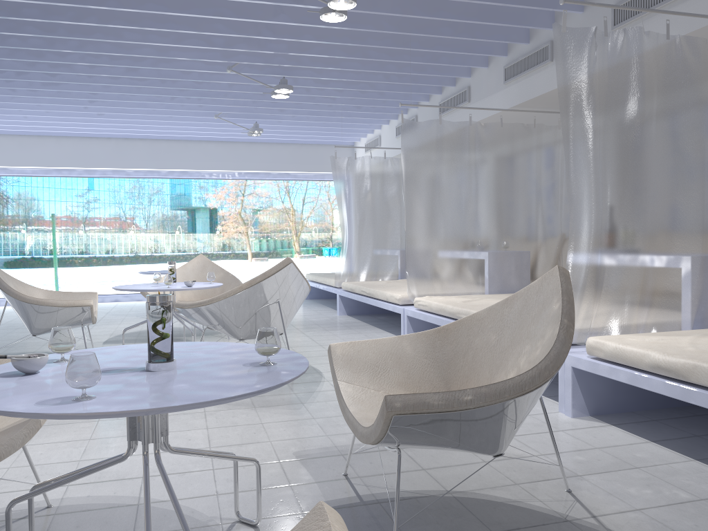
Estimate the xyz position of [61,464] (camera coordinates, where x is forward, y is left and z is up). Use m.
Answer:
(2.38, 1.14, -0.77)

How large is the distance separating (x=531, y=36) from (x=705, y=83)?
216 centimetres

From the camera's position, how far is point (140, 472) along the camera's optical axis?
2.28 meters

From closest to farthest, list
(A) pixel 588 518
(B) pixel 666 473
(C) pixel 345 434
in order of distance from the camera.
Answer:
1. (A) pixel 588 518
2. (B) pixel 666 473
3. (C) pixel 345 434

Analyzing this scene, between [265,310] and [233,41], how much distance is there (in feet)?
7.92

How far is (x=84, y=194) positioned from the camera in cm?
1064

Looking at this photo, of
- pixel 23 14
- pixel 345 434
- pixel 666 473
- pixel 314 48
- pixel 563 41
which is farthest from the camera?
pixel 314 48

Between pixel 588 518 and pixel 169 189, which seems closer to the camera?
pixel 588 518

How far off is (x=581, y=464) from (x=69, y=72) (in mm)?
5479

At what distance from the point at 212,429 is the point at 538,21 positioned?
3781mm

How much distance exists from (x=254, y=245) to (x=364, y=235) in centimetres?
464

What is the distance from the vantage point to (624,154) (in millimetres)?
3007

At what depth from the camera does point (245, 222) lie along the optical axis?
11406 millimetres

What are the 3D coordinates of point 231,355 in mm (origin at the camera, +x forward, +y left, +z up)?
(1700, 338, -250)

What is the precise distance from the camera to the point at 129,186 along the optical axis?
10838mm

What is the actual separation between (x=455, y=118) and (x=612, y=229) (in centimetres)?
362

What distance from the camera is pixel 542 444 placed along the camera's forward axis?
8.29 feet

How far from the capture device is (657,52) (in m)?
3.06

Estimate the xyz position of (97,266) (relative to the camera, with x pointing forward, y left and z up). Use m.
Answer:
(10.73, 4.49, -0.02)

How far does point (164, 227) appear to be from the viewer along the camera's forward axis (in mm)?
11022

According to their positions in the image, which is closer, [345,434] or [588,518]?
[588,518]

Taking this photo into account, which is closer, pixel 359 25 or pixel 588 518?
pixel 588 518

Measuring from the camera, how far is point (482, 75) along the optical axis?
5.80m
